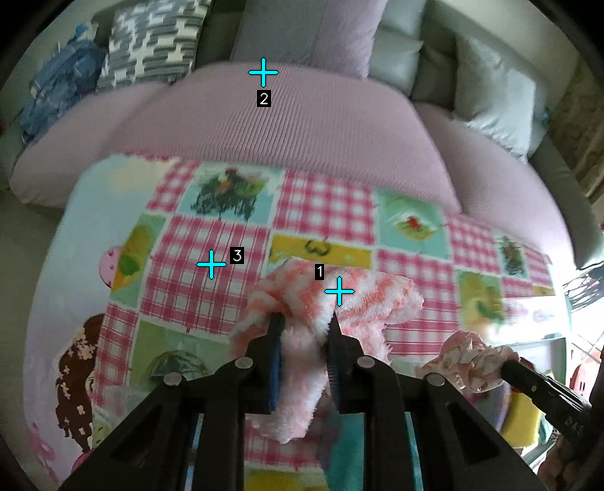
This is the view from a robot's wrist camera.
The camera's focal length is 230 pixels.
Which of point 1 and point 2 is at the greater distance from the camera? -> point 2
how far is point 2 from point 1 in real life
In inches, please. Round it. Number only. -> 25
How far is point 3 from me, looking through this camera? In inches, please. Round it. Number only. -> 9
